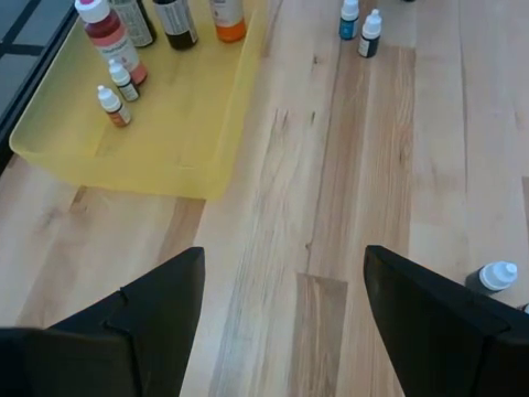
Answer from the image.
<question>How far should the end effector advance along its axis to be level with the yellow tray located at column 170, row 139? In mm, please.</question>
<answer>264</answer>
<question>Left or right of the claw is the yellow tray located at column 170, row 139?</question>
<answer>left</answer>
